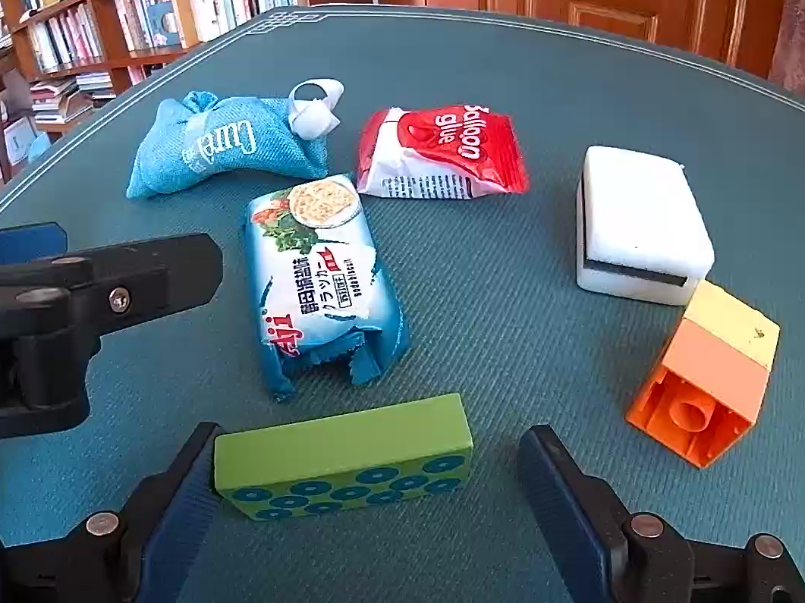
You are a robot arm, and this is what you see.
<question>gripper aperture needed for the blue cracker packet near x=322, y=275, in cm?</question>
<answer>4.3 centimetres</answer>
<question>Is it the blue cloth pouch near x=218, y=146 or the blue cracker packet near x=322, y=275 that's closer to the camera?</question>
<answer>the blue cracker packet</answer>
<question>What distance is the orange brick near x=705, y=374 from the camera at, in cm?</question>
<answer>9.5 centimetres</answer>
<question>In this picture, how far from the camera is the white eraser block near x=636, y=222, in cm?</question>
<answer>13.6 centimetres</answer>
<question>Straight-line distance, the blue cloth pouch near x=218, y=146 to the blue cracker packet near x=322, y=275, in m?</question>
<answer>0.094 metres</answer>
